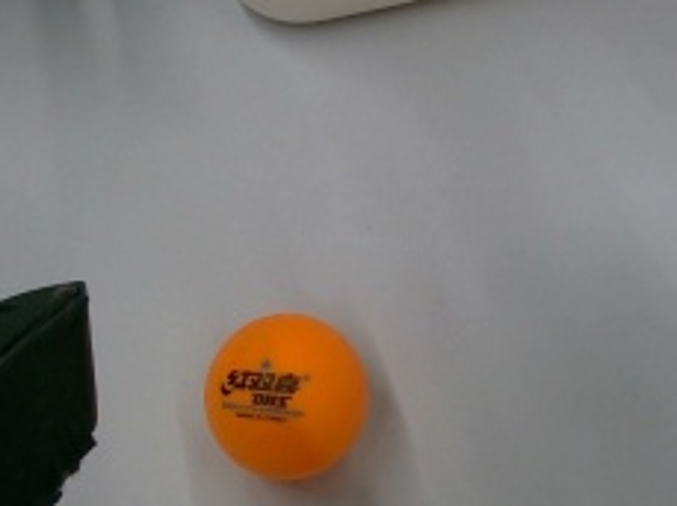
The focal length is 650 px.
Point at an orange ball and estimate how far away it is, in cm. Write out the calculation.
Pixel: (285, 386)
Opposite edges: (229, 338), (344, 453)
Span in the image = sqrt((344 - 229)^2 + (453 - 338)^2) = 163 px
True span ≈ 3.8 cm
Distance from the camera = focal length * true span / span in the image = 650 * 3.8 / 163 = 15.2 cm
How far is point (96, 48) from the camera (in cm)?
24.6
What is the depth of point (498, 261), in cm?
20.2
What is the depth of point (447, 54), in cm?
24.6
